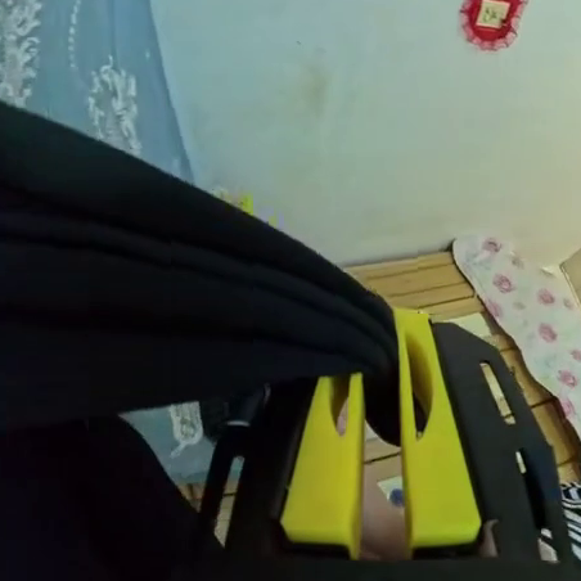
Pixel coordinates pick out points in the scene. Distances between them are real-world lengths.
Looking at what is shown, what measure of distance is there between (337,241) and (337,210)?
0.290 metres

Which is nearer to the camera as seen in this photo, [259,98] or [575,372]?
[259,98]

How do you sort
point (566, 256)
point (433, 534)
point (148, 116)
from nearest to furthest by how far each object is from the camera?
point (433, 534) < point (148, 116) < point (566, 256)

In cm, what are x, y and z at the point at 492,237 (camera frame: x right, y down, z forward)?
(151.1, -43.9, 244.7)

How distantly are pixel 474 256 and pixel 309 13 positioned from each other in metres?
1.999

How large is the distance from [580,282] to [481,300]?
101.1 centimetres

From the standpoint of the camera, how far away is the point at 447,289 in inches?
93.56

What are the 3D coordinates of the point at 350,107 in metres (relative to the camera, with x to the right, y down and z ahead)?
(0.231, -0.822, 1.508)

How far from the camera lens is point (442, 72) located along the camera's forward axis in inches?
53.43

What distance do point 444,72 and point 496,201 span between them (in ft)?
3.568

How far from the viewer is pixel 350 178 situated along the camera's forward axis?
73.81 inches

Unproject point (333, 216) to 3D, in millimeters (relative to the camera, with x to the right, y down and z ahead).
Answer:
(244, -439, 2124)

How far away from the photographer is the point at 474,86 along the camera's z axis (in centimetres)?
140.8

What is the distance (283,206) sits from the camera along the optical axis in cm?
199.9

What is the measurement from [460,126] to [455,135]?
0.199 feet

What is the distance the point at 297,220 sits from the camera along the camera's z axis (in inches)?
82.98

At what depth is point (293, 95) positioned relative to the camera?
4.695 feet

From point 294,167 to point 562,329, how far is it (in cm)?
213.5

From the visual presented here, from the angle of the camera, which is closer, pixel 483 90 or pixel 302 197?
pixel 483 90

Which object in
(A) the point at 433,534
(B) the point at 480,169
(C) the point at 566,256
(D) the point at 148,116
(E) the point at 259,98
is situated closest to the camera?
(A) the point at 433,534

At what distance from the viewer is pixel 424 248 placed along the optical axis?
2.533 metres

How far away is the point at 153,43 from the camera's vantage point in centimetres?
106.9

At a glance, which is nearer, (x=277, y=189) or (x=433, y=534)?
(x=433, y=534)
